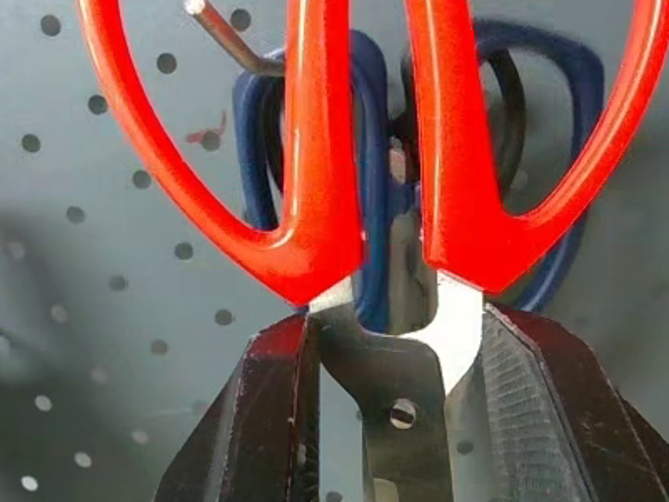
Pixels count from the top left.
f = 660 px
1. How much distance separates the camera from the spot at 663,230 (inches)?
Around 7.3 inches.
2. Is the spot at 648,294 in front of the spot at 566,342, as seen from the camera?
No.
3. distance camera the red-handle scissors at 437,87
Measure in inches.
Around 3.5 inches.
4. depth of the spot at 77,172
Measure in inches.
Around 7.9 inches.
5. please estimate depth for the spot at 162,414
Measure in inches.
Around 8.7 inches.
